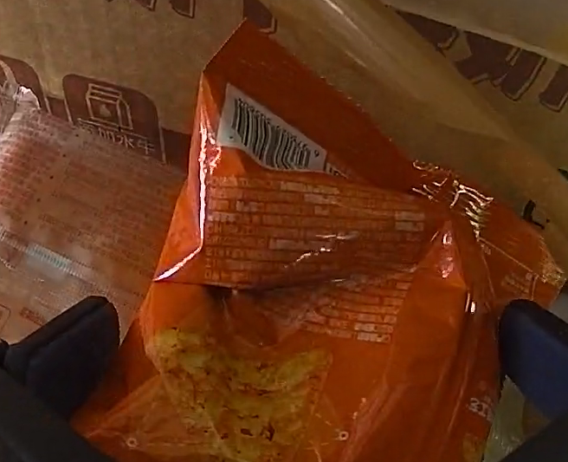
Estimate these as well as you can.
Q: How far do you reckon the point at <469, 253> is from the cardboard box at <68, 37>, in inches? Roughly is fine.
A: 5
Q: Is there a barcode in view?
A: Yes, there is.
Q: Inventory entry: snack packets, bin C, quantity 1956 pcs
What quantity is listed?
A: 1956 pcs
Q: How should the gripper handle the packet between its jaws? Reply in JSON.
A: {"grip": "gentle", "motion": "lift slowly", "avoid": "crushing the contents or tearing the film"}
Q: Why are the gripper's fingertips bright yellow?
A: They aren't; they're dark blue or black.
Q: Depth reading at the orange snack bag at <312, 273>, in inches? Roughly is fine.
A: 5
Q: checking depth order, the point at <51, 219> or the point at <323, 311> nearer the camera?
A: point at <323, 311>
